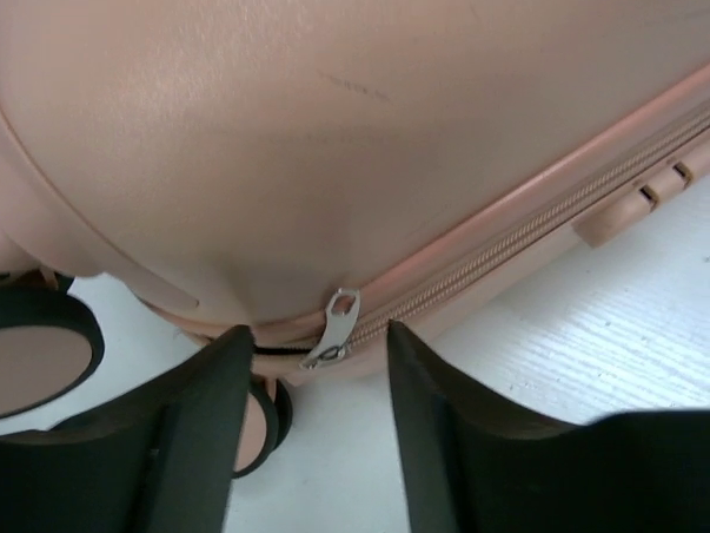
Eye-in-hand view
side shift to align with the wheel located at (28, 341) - Left 3.2 inches
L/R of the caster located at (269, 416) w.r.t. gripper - Left
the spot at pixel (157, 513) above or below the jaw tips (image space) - Below
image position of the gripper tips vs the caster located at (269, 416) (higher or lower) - Higher
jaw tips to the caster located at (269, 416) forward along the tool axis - 0.5 inches
